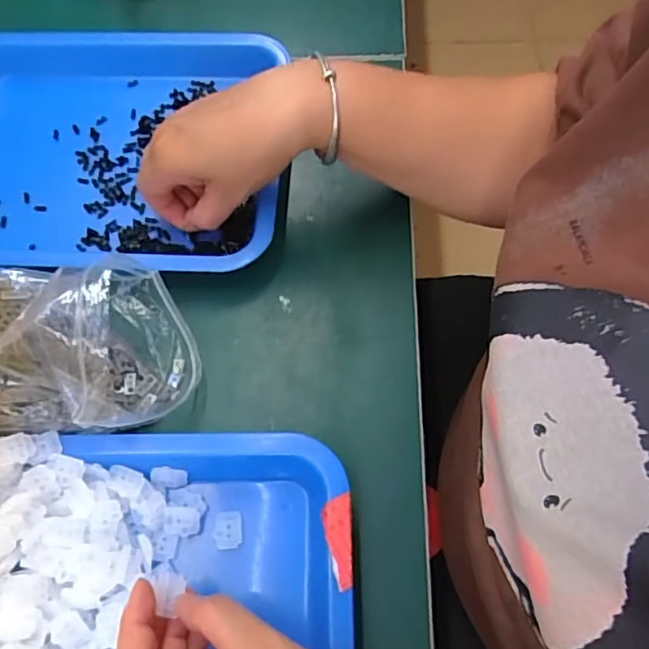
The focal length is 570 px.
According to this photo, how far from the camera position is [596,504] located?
231mm

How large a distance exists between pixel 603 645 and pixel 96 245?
15.81 inches

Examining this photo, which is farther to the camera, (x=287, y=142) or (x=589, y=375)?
(x=287, y=142)

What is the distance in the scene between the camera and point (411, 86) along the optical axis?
0.367 meters

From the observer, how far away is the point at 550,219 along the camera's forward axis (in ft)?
0.958

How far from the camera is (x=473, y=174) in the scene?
1.263 ft

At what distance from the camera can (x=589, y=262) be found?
270mm

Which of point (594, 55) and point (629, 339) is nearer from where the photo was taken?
point (629, 339)

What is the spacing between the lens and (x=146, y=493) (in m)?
0.335

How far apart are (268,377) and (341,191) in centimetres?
16.9

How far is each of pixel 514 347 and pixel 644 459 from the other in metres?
0.081

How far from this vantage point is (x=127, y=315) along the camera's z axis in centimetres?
38.5

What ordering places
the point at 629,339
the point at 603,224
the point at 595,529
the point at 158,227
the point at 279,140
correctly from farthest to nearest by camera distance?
the point at 158,227, the point at 279,140, the point at 603,224, the point at 629,339, the point at 595,529

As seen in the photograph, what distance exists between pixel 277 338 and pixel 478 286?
0.304 meters

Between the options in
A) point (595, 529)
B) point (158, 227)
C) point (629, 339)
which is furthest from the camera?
point (158, 227)

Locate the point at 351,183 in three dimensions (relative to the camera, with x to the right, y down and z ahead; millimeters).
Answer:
(21, -110, 459)

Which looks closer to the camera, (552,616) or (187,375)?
(552,616)

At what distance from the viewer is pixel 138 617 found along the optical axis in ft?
0.849

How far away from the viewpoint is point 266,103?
35.3cm

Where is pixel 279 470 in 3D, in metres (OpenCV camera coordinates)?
(-0.028, 0.092, 0.349)

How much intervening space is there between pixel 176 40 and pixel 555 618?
1.640 feet

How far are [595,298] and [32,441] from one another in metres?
0.313

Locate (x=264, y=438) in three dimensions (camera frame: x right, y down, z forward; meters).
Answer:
(-0.036, 0.069, 0.334)
